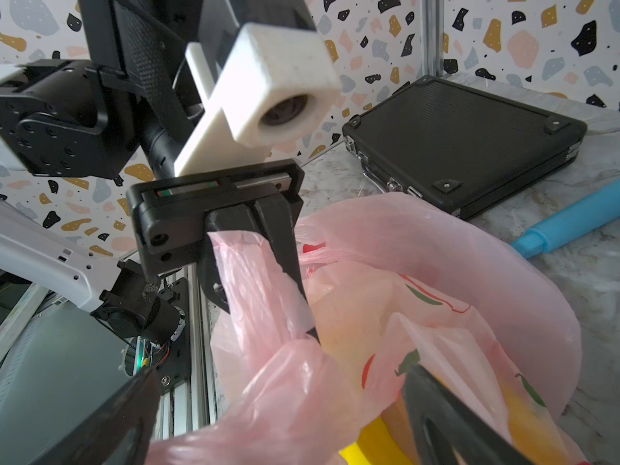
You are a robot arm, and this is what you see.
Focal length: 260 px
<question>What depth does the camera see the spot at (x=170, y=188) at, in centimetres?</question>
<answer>11.5 cm</answer>
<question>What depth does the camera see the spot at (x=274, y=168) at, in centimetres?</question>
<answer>15.4 cm</answer>
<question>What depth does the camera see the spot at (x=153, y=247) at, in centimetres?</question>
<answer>11.3 cm</answer>
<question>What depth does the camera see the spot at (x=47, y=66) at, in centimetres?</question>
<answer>16.1 cm</answer>
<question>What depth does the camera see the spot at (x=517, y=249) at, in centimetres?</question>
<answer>33.4 cm</answer>
